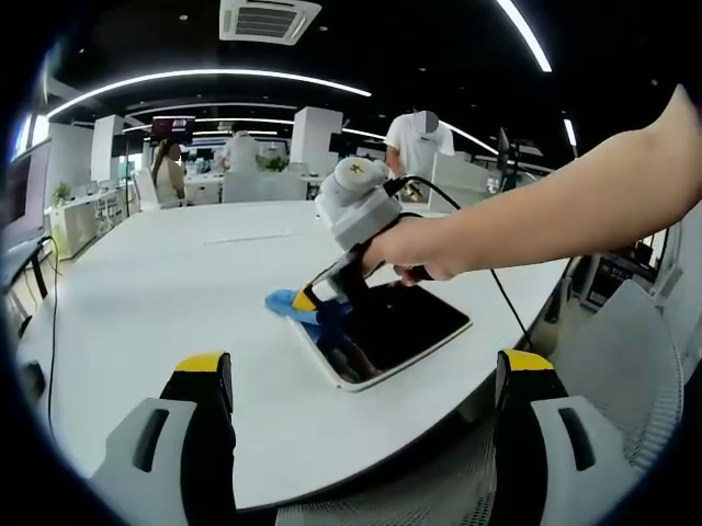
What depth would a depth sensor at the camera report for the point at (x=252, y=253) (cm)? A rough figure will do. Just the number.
55
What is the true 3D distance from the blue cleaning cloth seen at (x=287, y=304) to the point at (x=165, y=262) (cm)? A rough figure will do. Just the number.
40
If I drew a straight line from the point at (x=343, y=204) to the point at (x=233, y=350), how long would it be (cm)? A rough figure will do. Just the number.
21
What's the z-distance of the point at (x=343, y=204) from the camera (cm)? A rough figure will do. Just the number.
21
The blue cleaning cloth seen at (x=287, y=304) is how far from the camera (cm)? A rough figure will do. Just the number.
30
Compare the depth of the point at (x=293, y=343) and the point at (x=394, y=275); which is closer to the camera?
point at (x=293, y=343)
